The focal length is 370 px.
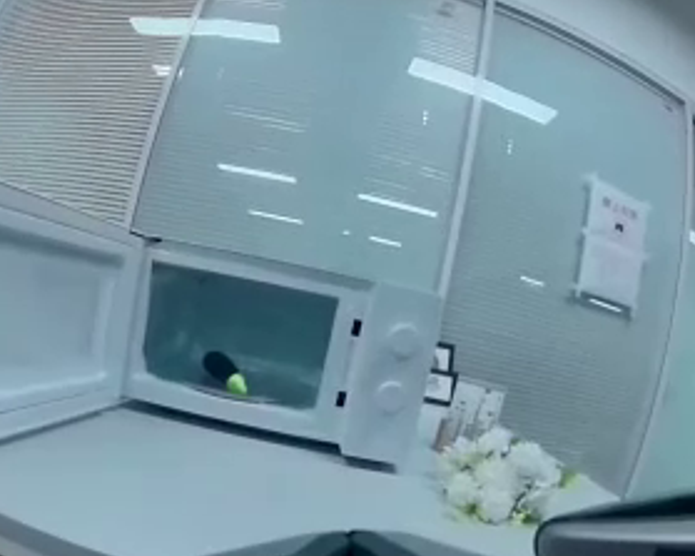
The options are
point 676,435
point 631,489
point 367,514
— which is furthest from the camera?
point 676,435

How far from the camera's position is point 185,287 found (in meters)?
0.704

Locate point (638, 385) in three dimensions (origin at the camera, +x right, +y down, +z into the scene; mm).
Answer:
(1230, 401, 1303)

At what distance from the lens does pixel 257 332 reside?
2.531 ft

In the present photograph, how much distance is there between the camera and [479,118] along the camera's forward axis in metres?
1.343

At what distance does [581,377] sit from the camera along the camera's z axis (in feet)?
4.205

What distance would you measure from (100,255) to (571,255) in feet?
4.799

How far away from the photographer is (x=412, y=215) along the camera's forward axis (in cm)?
127.8

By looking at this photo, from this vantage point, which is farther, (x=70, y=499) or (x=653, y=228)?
(x=653, y=228)

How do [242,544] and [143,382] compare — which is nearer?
[242,544]

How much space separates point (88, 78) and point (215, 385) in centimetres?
140.8

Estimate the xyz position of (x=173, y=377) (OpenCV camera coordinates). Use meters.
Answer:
(-0.280, 0.152, 0.552)

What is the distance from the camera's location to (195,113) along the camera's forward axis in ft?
4.109

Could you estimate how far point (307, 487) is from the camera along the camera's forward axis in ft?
1.221

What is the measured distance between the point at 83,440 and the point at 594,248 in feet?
5.354

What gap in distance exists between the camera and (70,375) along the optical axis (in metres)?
0.385

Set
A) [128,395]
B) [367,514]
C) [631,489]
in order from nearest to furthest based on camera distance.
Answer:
1. [367,514]
2. [128,395]
3. [631,489]

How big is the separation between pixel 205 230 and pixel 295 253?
12.08 inches

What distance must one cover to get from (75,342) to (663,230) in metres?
1.998

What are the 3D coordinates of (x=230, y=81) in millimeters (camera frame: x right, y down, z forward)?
(-407, -710, 1277)

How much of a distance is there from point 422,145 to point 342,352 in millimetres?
1015

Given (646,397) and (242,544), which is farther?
(646,397)

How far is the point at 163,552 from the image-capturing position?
0.684 ft
